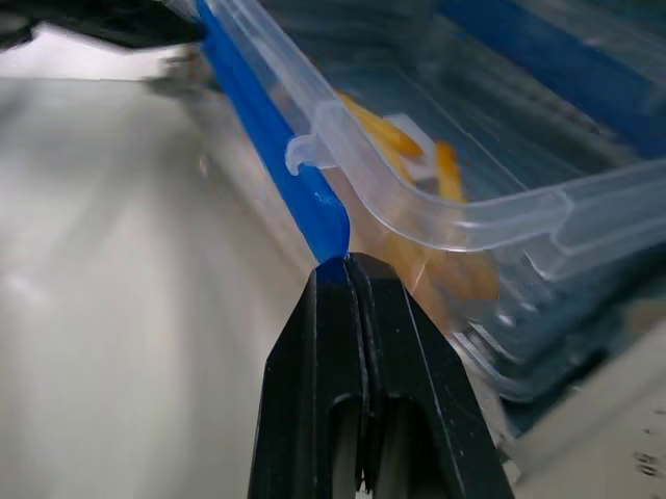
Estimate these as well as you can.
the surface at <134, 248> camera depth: 20.9 cm
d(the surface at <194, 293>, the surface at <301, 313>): 13.8 cm
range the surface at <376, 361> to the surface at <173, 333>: 14.2 cm
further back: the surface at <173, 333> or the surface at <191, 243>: the surface at <191, 243>
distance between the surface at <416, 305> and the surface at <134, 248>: 17.9 cm
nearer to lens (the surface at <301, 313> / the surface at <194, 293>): the surface at <301, 313>
